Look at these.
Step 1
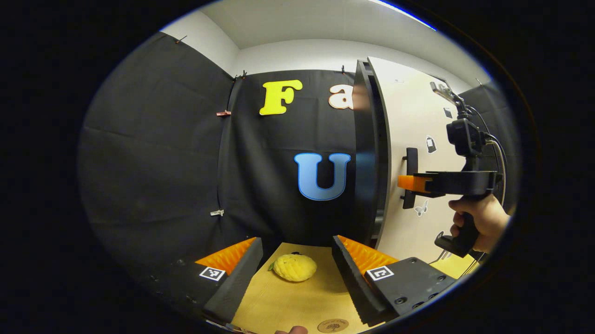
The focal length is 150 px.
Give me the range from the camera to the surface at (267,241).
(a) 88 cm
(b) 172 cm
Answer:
(a) 88 cm
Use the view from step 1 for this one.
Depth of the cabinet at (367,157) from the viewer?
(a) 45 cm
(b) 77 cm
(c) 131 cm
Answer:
(a) 45 cm
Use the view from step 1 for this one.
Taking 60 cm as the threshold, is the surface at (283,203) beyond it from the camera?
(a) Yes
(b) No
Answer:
(a) Yes
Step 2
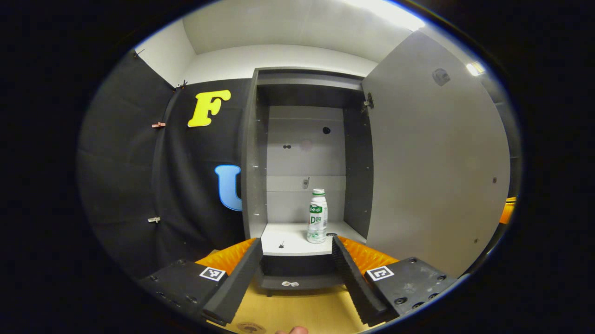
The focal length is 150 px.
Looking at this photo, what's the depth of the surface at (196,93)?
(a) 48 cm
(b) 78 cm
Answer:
(b) 78 cm
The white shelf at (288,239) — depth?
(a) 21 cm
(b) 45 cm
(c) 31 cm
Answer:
(b) 45 cm
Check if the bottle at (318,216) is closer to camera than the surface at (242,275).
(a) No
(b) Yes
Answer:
(a) No
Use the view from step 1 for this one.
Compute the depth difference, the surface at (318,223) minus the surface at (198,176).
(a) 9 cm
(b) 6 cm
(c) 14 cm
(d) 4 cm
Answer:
(c) 14 cm
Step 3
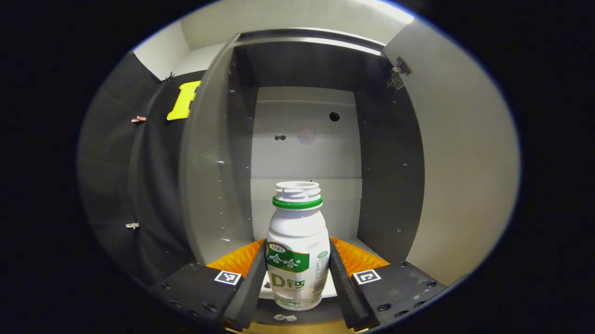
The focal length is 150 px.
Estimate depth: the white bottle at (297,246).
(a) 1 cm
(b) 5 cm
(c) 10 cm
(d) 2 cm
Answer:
(c) 10 cm
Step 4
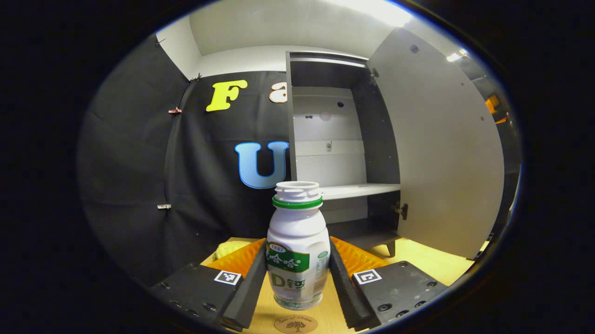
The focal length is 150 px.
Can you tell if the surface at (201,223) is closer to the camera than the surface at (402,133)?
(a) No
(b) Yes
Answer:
(a) No
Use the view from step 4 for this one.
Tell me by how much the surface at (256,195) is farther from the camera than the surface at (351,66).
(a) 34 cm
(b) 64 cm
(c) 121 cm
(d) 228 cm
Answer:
(a) 34 cm
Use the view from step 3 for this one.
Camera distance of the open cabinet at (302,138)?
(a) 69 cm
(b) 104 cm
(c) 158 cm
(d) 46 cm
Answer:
(d) 46 cm
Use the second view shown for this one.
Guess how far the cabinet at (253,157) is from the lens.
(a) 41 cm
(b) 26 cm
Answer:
(a) 41 cm
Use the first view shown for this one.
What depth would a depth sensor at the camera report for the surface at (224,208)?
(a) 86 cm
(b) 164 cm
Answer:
(a) 86 cm
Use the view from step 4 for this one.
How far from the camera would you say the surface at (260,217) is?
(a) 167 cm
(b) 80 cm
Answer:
(b) 80 cm
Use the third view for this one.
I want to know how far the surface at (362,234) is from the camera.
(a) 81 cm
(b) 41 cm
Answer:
(b) 41 cm
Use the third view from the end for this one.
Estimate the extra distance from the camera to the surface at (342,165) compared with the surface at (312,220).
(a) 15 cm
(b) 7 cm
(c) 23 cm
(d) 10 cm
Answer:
(c) 23 cm
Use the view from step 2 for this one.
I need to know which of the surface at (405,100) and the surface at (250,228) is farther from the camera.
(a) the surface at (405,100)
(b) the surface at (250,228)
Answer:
(b) the surface at (250,228)
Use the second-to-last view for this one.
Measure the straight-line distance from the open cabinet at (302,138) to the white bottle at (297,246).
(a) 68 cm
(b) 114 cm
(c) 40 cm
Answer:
(c) 40 cm
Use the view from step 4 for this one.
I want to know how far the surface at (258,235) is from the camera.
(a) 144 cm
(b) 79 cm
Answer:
(b) 79 cm
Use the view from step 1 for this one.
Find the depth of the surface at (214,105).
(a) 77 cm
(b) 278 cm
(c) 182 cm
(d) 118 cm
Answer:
(a) 77 cm
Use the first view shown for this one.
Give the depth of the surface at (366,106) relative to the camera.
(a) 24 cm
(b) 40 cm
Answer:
(b) 40 cm
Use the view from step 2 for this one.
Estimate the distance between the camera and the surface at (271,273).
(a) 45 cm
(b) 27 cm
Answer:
(a) 45 cm
